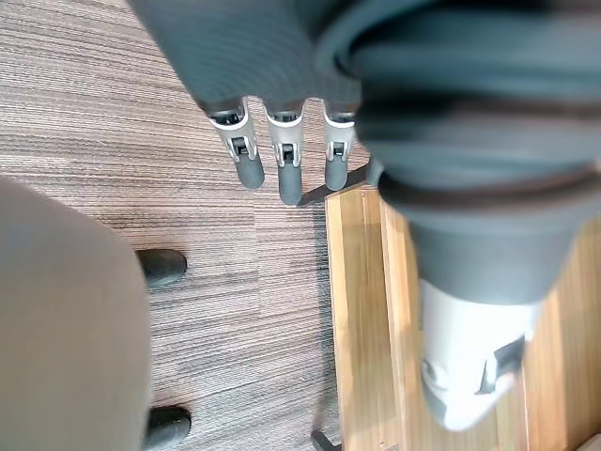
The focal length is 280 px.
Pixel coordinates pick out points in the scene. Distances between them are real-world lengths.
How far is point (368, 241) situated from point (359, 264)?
0.167ft

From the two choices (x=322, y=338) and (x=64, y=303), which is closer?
(x=64, y=303)

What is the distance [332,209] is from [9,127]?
1.764 feet

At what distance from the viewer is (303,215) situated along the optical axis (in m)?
0.645

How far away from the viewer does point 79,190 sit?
1.514 ft

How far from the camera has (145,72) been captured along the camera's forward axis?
0.513 m

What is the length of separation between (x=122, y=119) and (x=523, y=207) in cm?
60.3

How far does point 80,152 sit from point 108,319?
459 millimetres

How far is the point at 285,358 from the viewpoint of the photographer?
604mm

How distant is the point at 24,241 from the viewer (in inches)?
4.48

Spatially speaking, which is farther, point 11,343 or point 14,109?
point 14,109

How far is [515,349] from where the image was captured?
70mm

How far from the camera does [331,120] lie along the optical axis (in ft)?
0.436

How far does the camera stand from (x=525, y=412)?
266 millimetres

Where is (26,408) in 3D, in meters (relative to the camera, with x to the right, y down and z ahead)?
(-0.101, 0.063, 0.099)

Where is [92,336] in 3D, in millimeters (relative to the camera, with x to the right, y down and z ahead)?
(-100, 48, 131)

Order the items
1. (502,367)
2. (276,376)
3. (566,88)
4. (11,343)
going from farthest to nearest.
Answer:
(276,376)
(11,343)
(502,367)
(566,88)

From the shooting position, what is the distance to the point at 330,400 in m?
0.647

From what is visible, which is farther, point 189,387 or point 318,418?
point 318,418

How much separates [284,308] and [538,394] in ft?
1.447

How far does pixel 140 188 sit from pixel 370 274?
1.512 ft

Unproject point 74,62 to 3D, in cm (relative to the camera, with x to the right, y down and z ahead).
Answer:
(-38.8, -28.5, 46.7)

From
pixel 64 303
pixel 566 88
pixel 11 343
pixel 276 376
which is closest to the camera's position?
pixel 566 88
